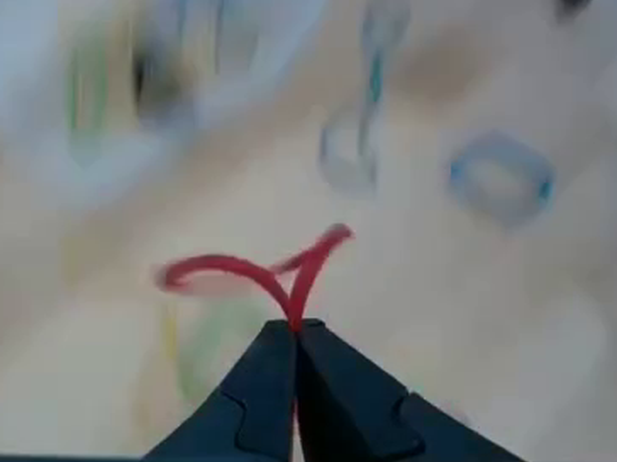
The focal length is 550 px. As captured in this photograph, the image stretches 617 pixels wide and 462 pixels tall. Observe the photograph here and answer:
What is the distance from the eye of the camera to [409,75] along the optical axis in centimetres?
40.2

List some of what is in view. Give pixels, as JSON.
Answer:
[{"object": "red rubber band", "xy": [255, 271]}]

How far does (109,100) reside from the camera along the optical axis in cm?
34.4

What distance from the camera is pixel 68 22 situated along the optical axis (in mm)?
352

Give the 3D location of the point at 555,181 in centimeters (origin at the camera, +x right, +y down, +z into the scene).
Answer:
(16.5, -3.3, 40.3)

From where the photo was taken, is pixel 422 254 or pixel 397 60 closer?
pixel 422 254

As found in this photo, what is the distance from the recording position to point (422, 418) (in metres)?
0.07

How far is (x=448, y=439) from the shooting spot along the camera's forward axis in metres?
0.06

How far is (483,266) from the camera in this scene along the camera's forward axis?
1.224 ft

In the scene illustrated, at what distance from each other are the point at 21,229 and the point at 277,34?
21.6cm

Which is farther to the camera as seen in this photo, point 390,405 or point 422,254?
point 422,254

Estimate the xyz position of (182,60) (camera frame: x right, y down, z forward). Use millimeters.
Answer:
(-85, -115, 364)

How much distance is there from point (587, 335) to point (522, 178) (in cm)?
11.0

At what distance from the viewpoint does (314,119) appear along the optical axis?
1.230 feet

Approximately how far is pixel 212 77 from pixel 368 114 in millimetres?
108

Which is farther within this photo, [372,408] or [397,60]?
[397,60]

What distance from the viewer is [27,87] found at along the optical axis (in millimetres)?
334

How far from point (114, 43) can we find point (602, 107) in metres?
0.35
